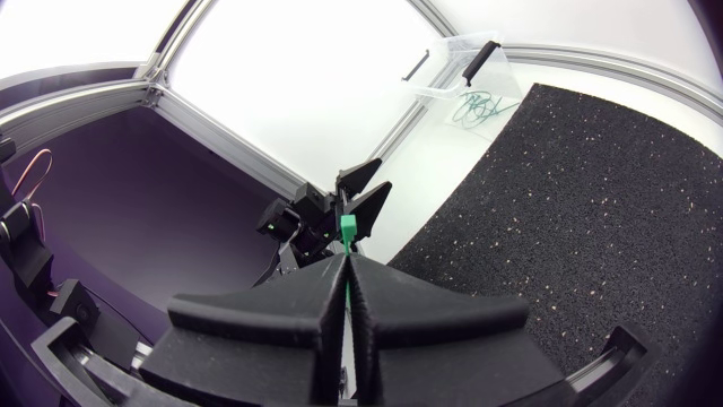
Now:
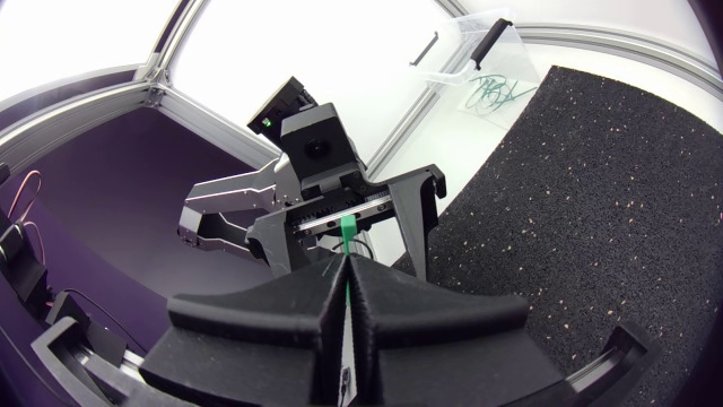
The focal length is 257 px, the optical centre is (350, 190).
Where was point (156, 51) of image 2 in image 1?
[157, 51]
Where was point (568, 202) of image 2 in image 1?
[549, 202]
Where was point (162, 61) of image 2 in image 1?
[162, 62]
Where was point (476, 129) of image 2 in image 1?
[462, 141]
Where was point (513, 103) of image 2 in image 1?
[497, 117]
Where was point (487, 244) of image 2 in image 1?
[476, 242]
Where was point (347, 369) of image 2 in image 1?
[344, 368]
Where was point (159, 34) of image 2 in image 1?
[162, 34]
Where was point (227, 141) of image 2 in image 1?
[222, 146]
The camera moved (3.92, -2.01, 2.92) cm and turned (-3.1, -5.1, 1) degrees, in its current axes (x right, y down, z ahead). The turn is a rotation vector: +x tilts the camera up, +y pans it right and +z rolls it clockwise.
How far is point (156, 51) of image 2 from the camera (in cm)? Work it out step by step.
Same point in image 1: (157, 51)
Lens distortion: too large to triangulate
Depth ≈ 49.4 cm
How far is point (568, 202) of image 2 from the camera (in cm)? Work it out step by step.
Same point in image 1: (549, 202)
Lens distortion: too large to triangulate
Depth ≈ 25.6 cm
